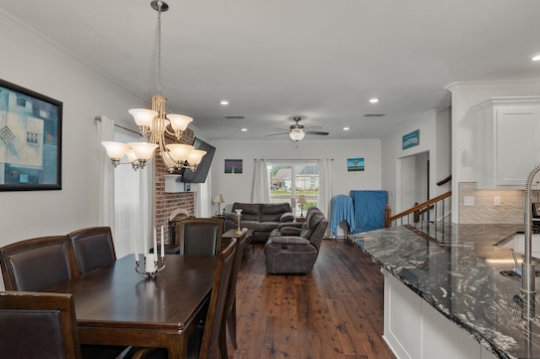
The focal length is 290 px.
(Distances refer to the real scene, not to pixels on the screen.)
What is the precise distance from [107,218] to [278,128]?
11.9ft

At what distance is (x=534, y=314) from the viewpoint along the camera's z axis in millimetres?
1110

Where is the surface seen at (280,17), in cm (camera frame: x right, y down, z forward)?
(8, -113, 203)

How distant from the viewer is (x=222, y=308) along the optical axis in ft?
5.86

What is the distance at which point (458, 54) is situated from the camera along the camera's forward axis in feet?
8.62

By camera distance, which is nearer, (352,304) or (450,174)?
(352,304)

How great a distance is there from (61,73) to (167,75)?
942 millimetres

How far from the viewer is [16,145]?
2.08m

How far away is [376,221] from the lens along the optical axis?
684cm

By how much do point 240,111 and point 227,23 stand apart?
2.51 metres

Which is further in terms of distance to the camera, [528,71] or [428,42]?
[528,71]

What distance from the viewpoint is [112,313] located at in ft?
4.51

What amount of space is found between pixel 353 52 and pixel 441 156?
9.00 ft

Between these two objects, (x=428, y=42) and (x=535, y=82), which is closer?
(x=428, y=42)

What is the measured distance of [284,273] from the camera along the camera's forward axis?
441 cm

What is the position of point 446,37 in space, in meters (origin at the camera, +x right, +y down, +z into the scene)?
(1.40, -1.13, 2.33)

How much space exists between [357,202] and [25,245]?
6.37 metres

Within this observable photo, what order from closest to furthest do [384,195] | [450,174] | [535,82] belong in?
[535,82] → [450,174] → [384,195]

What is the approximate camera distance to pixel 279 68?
2904 mm

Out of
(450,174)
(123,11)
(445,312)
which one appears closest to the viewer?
(445,312)

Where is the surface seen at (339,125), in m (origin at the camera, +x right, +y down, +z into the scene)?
(1.38, -1.07, 5.77)

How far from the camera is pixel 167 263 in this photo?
2350 millimetres

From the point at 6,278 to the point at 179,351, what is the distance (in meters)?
1.12
